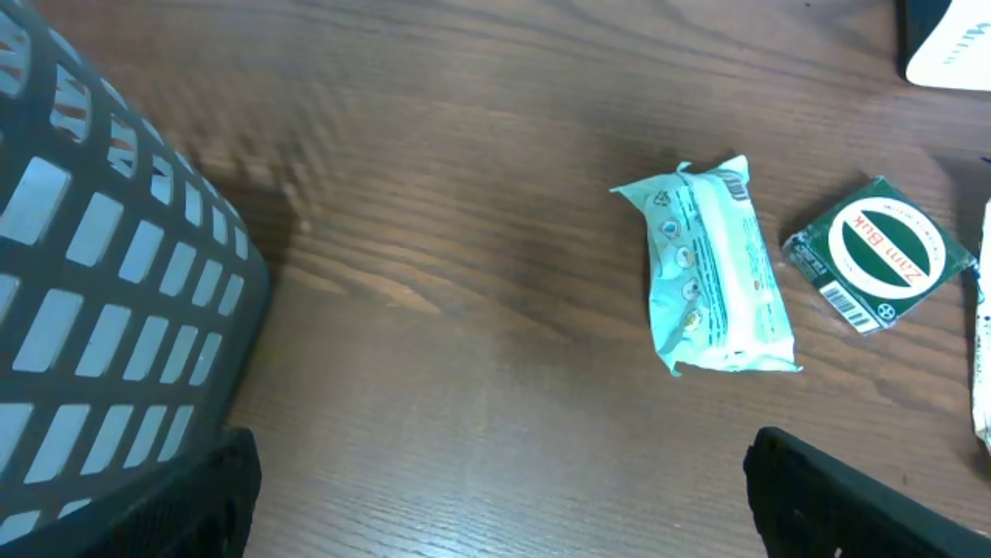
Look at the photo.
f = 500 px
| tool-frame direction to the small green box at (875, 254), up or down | Down |
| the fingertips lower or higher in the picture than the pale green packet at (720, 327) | Lower |
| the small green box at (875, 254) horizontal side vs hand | Right |
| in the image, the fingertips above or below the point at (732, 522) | Above |
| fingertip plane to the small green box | 16.9 cm |
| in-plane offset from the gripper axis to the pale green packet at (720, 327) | Right by 10.9 cm; down by 5.8 cm |
